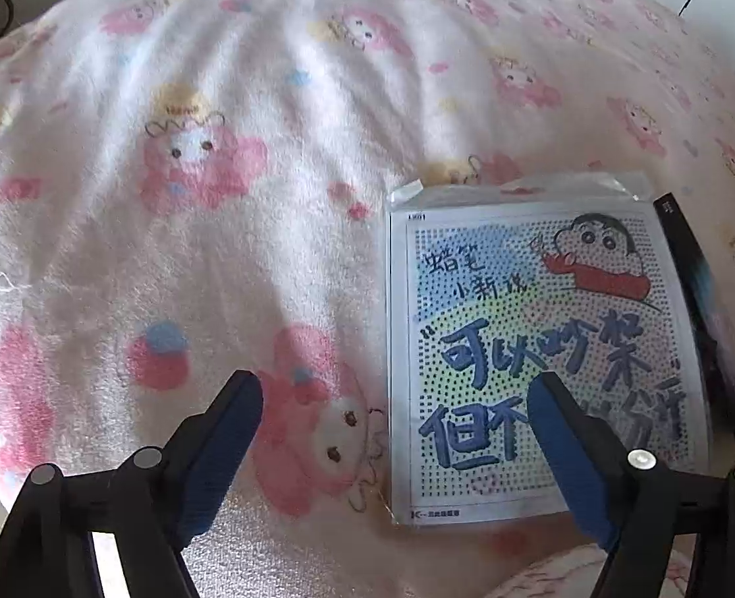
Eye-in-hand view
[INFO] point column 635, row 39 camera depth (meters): 0.386
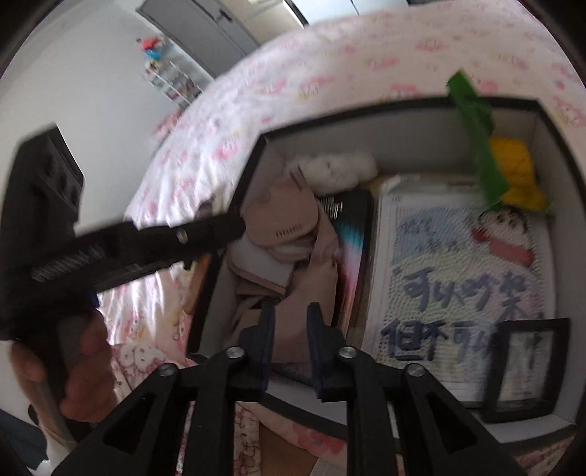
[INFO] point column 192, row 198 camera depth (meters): 0.448
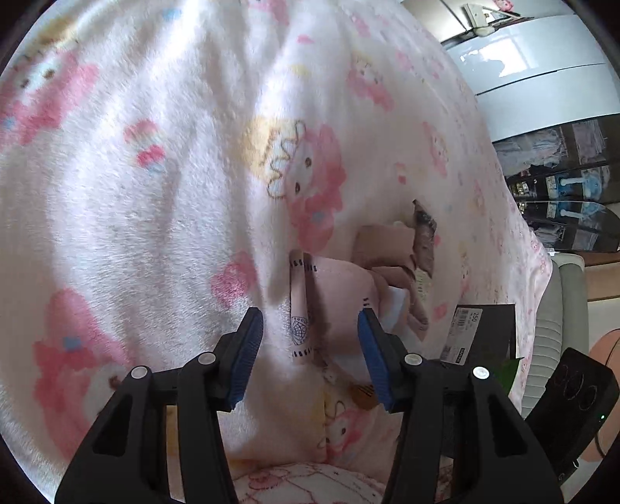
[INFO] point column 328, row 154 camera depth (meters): 0.159
